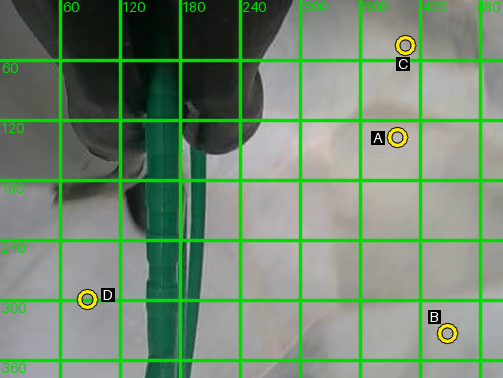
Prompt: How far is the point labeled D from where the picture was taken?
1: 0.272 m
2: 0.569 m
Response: 2

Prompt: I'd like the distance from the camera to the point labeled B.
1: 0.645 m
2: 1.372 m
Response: 1

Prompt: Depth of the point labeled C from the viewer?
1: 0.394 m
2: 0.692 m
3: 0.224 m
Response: 2

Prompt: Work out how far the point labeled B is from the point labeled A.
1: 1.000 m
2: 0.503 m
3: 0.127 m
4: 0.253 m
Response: 4

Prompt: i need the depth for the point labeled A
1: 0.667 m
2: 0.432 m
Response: 1

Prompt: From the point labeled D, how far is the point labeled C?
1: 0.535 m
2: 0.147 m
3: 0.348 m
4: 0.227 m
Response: 1

